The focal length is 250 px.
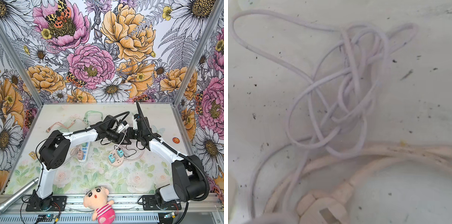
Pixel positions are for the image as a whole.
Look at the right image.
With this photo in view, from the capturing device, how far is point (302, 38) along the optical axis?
9.76 inches

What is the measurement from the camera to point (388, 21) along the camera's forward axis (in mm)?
239

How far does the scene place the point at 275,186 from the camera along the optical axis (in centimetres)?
21.8

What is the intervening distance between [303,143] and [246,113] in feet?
0.21

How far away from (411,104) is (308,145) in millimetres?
83

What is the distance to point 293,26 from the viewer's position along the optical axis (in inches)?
9.95

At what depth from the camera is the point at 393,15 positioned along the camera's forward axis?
0.785ft

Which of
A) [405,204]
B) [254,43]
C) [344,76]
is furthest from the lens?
[254,43]

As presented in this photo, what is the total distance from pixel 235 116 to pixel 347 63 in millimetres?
117

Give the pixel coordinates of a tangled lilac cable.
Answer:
[339, 83]

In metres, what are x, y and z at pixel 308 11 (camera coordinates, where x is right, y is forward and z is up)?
(-0.032, 0.254, 0.093)

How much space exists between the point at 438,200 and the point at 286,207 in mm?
107

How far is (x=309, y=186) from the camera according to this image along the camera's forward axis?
0.21 meters

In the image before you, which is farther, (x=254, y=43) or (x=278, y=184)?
(x=254, y=43)

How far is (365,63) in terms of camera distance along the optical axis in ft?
0.76

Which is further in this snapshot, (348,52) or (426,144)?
(348,52)

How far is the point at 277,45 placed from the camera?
251 mm

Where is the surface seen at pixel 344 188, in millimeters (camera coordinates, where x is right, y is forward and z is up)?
(0, 196, -52)
